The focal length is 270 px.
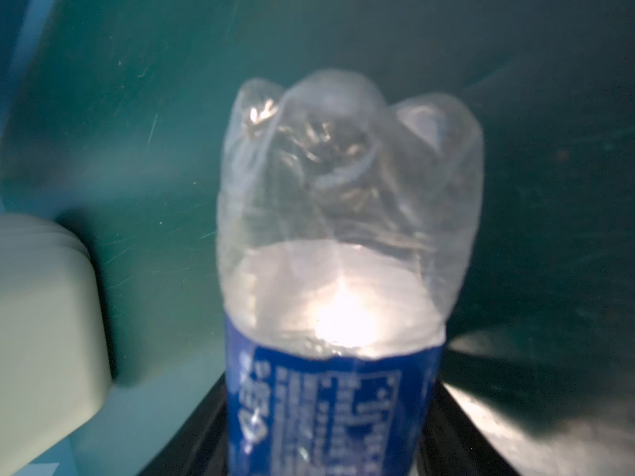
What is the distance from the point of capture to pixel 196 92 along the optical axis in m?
0.14

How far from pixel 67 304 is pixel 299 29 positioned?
0.29 meters

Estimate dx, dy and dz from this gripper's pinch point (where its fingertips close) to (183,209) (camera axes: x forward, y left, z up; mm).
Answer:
(69, 83, 61)

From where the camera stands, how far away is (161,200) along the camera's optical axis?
0.585 ft

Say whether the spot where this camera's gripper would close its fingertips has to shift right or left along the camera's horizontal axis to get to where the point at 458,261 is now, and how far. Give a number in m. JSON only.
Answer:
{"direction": "right", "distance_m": 0.045}

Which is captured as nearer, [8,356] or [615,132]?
[615,132]

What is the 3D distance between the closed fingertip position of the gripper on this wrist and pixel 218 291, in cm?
9.0

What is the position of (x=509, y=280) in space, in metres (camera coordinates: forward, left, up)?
(0.079, -0.056, -0.011)

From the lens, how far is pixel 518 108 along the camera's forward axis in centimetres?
6.9

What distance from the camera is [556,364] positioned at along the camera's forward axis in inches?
3.07

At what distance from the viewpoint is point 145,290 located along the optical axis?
0.22 metres

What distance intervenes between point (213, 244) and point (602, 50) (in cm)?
16.6

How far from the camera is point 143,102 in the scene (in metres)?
0.17

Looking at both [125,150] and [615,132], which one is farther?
[125,150]

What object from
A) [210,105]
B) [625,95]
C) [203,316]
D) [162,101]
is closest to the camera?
[625,95]

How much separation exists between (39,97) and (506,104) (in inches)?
16.46

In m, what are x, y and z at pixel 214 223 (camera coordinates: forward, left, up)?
(0.152, 0.058, 0.009)

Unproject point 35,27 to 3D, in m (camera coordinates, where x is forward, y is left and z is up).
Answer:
(0.235, 0.262, 0.182)

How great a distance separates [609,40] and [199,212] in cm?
17.1

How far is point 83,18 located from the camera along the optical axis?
0.19m

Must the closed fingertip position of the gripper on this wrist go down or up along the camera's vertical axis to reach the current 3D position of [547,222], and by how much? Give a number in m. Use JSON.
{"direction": "up", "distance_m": 0.047}

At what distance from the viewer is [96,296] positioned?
10.53 inches

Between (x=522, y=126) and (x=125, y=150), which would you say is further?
(x=125, y=150)

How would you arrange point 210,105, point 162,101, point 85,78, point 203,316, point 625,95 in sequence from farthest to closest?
point 85,78 → point 203,316 → point 162,101 → point 210,105 → point 625,95

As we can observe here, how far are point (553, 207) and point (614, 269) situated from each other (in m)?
0.02

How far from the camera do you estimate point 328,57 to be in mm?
93

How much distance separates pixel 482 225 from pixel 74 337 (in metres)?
0.33
